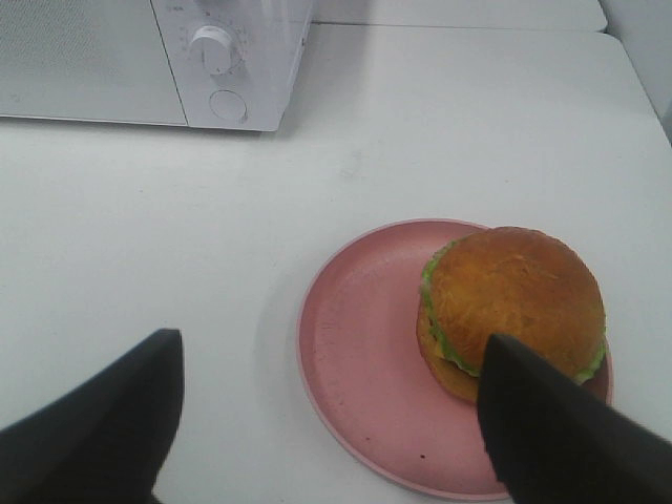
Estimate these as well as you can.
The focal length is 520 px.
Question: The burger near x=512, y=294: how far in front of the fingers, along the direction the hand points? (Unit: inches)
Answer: 5.8 in forward.

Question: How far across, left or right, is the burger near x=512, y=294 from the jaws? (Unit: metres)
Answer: Best guess: 0.097 m to the right.

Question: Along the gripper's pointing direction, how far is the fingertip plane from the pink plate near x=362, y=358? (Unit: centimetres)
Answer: Close to 21.0 cm.

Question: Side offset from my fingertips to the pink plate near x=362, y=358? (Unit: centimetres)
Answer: 2.3 cm to the right.

